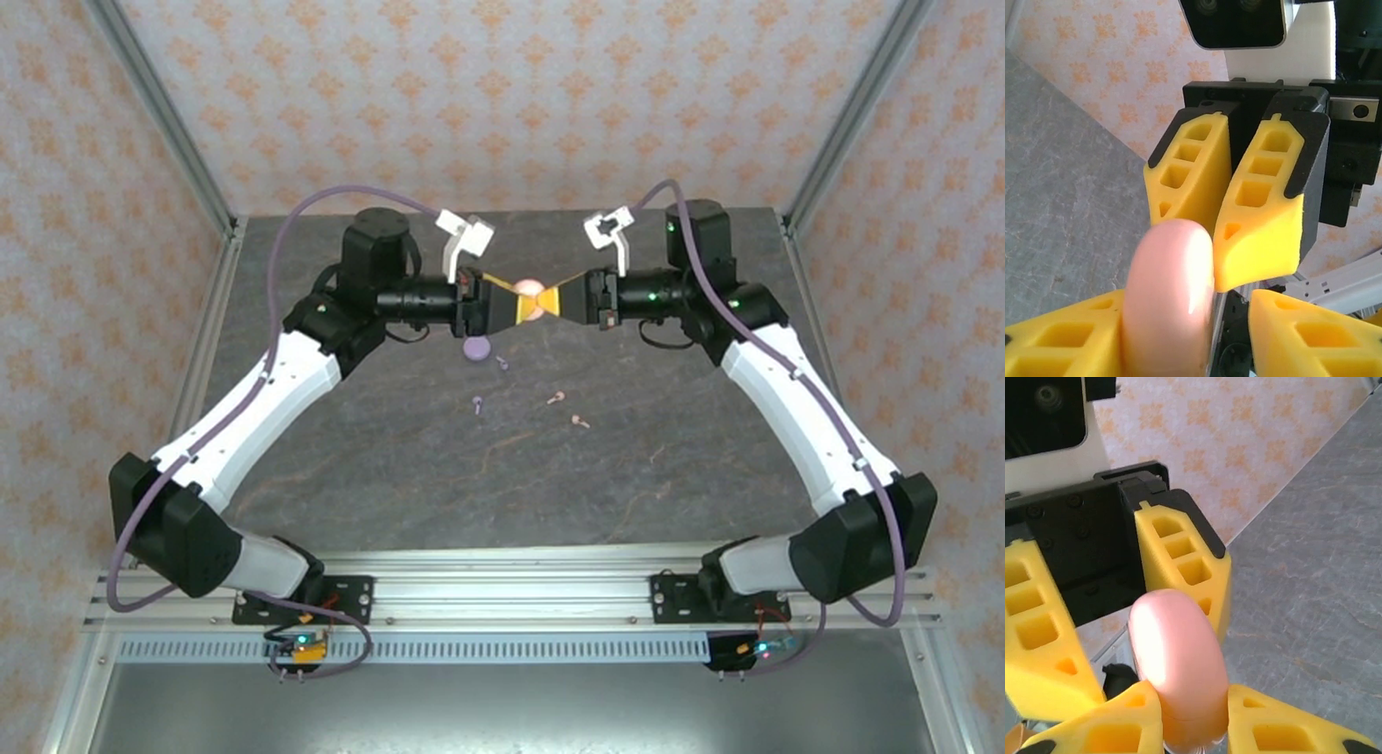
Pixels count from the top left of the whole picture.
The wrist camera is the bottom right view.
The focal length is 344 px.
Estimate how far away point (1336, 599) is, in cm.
48.7
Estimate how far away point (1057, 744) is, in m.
0.062
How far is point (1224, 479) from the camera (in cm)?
76.4
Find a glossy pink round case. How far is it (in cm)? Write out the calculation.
Pixel: (1177, 655)
Edges: (1154, 591), (1210, 747)
Size in pixels = sqrt((1210 - 1154)^2 + (747 - 591)^2) = 166 px
Real size ≈ 4.4 cm
Depth = focal length * real size / size in pixels = 344 * 4.4 / 166 = 9.1 cm
